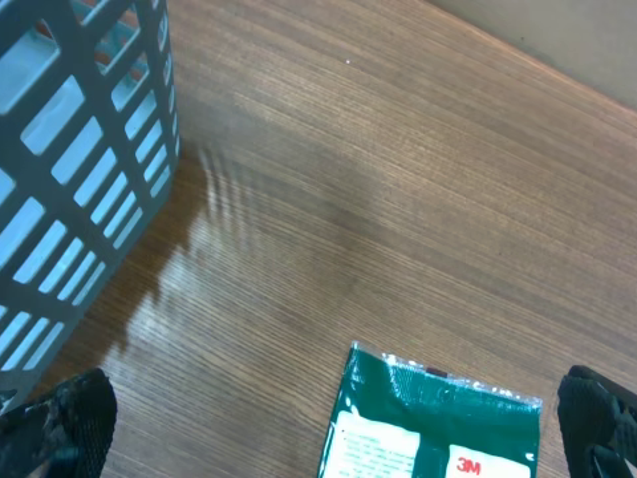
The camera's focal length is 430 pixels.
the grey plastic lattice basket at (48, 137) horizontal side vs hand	left
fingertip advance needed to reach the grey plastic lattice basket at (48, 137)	0.073m
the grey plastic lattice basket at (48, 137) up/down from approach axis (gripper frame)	up by 0.040m
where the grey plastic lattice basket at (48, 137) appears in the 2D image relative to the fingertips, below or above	above
